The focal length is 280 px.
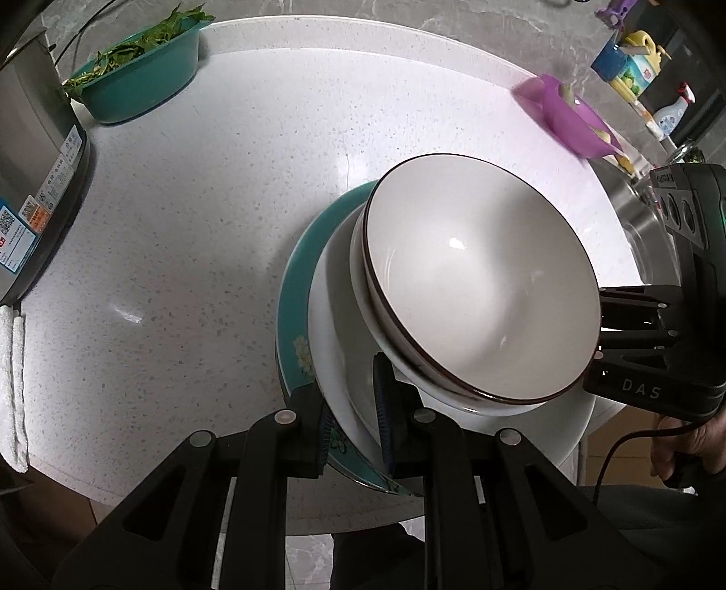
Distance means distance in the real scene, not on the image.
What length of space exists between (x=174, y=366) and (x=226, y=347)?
0.126 ft

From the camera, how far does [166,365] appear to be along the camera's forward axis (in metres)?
0.15

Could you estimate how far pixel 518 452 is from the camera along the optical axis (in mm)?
56

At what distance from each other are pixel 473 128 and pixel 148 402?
0.42m

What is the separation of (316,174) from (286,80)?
17.8 cm

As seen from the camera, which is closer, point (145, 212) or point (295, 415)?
point (295, 415)

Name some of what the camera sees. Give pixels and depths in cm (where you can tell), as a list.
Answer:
- sink (635, 218)
- round white table (204, 204): 18.7 cm
- purple bowl (567, 118)
- white cloth (14, 386)
- teal floral plate (295, 327): 12.7 cm
- white plate (345, 363)

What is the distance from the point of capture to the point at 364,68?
0.29 m

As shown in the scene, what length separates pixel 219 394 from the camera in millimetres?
147

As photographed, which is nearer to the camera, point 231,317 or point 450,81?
point 231,317

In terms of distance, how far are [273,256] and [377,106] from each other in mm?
214

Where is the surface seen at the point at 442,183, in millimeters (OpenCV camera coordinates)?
(48, -59, 134)

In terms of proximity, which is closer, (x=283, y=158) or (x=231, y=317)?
(x=231, y=317)

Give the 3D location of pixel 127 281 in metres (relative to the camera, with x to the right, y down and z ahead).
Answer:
(-0.166, -0.010, 0.158)

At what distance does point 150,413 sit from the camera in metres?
0.13

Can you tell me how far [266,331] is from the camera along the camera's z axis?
0.17 metres

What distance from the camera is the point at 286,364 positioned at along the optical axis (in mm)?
121

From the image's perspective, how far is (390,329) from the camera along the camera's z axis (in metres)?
0.10
